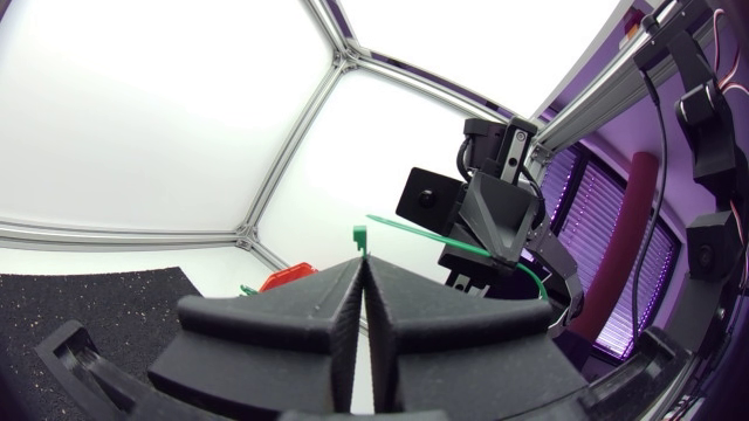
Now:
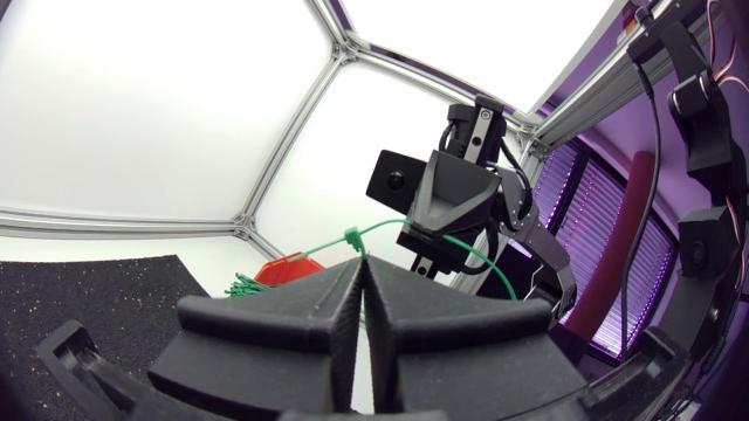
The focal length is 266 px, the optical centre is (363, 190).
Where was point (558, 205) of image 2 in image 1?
[559, 208]
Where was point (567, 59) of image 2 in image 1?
[569, 64]
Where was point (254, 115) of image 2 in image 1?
[256, 124]
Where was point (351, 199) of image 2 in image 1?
[355, 208]
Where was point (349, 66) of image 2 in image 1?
[350, 73]
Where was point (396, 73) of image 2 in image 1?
[397, 80]
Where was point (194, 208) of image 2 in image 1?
[196, 219]
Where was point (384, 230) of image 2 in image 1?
[388, 239]
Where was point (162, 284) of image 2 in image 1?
[165, 297]
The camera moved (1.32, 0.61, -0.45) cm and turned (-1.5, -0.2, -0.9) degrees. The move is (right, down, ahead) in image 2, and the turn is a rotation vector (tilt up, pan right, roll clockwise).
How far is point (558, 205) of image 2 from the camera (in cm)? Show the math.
Match in image 1: (559, 208)
Lens distortion: too large to triangulate
Depth ≈ 205.3 cm
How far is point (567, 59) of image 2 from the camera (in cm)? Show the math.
Match in image 1: (569, 64)
Lens distortion: too large to triangulate
Depth ≈ 36.0 cm
